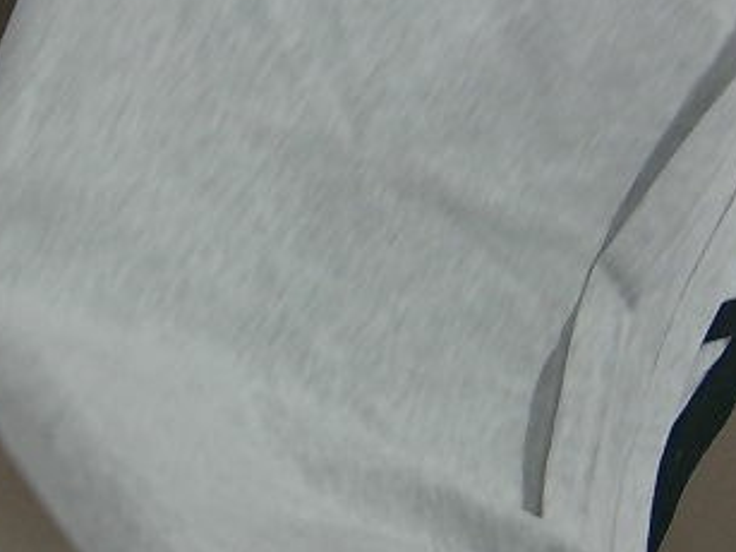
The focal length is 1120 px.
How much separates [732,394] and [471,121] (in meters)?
0.200

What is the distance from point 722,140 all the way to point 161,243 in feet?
0.797

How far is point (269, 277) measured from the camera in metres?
0.351

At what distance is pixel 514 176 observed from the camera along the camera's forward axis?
1.333 feet

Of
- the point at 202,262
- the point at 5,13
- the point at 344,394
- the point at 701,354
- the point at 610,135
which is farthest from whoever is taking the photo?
the point at 701,354

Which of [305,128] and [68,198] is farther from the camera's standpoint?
[305,128]

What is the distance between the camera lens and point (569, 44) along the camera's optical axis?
41.0cm

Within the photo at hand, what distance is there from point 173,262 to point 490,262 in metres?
0.126

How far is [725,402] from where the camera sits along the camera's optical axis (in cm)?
50.7

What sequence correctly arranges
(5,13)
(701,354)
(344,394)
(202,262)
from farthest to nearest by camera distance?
(701,354) → (344,394) → (202,262) → (5,13)

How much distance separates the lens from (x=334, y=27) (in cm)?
35.4

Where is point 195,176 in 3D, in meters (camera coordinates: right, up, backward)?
(-0.052, 0.030, -0.333)

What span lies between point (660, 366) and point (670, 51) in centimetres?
12.3

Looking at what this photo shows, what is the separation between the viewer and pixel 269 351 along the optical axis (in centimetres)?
35.1

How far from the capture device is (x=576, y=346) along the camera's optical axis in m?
0.433

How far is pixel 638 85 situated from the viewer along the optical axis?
43.2 centimetres

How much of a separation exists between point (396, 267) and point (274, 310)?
5.0cm

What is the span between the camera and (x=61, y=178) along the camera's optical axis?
30.9 cm

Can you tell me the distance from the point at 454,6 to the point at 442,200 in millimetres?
65

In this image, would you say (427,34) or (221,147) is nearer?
(221,147)

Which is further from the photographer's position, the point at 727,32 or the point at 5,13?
the point at 727,32

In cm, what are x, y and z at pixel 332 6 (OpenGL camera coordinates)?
(-1.2, 8.5, -35.3)

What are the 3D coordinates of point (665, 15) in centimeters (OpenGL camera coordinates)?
(10.9, 9.7, -43.2)
